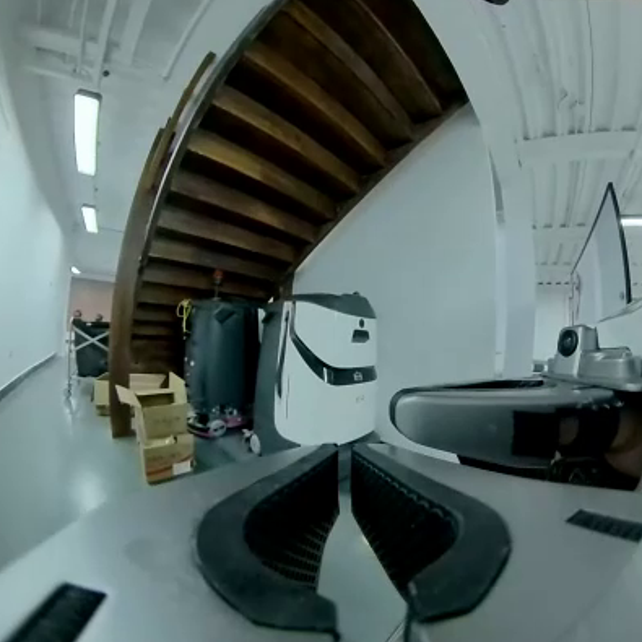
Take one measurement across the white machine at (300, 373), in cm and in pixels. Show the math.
Physical span ≈ 71.7 cm
Endpoints: (259, 373), (376, 373)
Apparent span = 376 − 259 = 117 px
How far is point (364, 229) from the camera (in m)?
1.846
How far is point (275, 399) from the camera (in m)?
1.354
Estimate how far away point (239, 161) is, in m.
1.237
